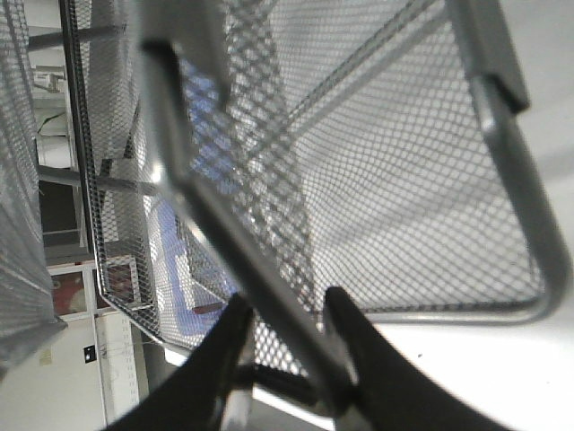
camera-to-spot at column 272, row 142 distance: 20.3 centimetres
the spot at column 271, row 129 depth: 21.0 centimetres
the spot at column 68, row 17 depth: 28.5 centimetres
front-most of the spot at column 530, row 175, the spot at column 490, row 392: The spot at column 530, row 175
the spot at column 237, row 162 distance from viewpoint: 14.7 centimetres
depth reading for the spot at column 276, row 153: 20.5 centimetres
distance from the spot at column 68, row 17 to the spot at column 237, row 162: 21.2 centimetres
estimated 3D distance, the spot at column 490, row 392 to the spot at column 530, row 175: 9.5 centimetres
